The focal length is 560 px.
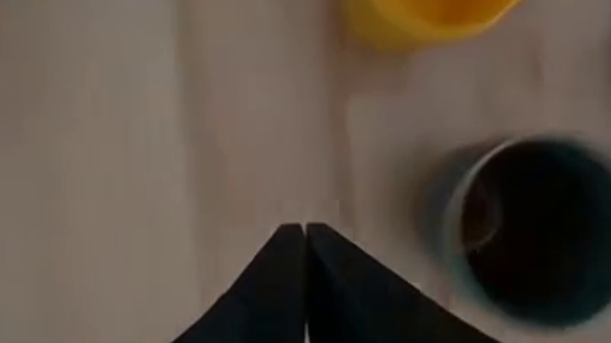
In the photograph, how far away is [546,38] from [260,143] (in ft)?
0.700

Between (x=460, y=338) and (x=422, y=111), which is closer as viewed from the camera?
(x=460, y=338)

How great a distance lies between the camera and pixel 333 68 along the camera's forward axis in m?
0.377

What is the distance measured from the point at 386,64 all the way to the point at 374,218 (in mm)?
104

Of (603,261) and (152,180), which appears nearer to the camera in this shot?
(603,261)

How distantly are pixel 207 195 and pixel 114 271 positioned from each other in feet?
0.257

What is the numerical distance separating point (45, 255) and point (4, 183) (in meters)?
0.054

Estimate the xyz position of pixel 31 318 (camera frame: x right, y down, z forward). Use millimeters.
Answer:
(-178, 95, 350)

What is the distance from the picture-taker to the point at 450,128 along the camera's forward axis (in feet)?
1.282

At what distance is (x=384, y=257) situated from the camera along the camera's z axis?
1.267 ft

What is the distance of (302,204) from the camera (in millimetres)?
376

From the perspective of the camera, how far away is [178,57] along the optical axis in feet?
1.183

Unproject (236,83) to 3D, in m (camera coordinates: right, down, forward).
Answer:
(-0.046, -0.058, 0.367)

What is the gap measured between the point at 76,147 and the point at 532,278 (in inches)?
11.35

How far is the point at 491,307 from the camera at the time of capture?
276mm

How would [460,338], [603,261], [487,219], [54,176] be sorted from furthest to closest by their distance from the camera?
[487,219], [54,176], [603,261], [460,338]

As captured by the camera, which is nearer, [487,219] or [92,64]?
[92,64]

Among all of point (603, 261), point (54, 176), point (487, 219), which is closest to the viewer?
point (603, 261)

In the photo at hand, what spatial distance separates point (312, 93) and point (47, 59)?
6.89 inches

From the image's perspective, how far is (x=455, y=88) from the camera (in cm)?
39.1

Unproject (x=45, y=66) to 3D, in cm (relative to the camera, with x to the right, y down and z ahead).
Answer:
(-16.9, -6.8, 34.7)

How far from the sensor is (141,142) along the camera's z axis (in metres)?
0.358

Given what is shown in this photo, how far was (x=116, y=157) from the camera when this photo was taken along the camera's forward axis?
0.356 metres
